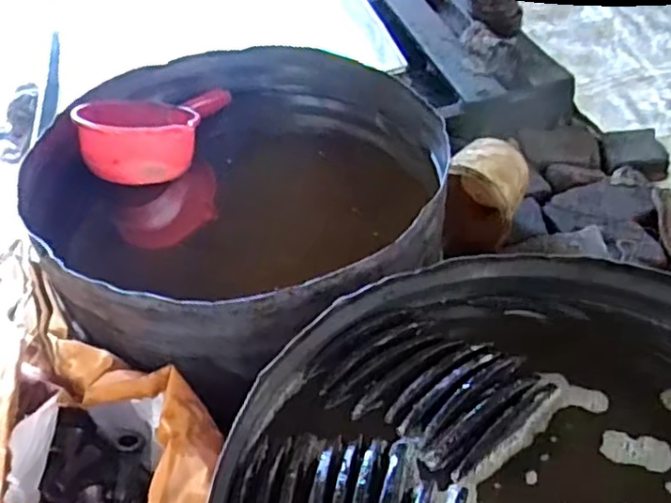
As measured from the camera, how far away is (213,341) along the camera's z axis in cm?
71.4

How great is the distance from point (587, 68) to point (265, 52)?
0.84 m

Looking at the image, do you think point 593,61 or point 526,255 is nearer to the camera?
point 526,255

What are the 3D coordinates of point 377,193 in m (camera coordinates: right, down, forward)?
(0.069, -0.095, 1.089)

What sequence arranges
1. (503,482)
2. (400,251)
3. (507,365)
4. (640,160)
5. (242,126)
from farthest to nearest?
(640,160), (242,126), (400,251), (507,365), (503,482)

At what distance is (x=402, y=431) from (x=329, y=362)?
0.10 meters

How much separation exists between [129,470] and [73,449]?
0.13 meters

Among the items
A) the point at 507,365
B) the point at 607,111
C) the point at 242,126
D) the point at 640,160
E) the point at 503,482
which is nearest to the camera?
the point at 503,482

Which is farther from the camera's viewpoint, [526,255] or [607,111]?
[607,111]

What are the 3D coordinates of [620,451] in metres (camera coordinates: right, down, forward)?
(0.260, 0.183, 0.604)

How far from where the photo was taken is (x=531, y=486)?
0.58m

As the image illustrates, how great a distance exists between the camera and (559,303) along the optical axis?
70.0 centimetres

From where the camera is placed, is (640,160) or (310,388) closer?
(310,388)

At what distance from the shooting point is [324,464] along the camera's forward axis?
59.7 centimetres

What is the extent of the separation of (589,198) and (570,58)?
19.18 inches

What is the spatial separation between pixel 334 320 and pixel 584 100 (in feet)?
3.29

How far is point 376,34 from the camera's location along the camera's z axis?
1.26 metres

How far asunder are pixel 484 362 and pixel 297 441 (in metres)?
0.20

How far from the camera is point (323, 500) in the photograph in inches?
22.44

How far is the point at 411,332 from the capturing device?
0.69 meters

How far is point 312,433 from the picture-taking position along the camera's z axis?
631 mm

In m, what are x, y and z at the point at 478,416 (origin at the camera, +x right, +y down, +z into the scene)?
(0.134, 0.154, 0.622)

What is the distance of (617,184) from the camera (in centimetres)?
118.7
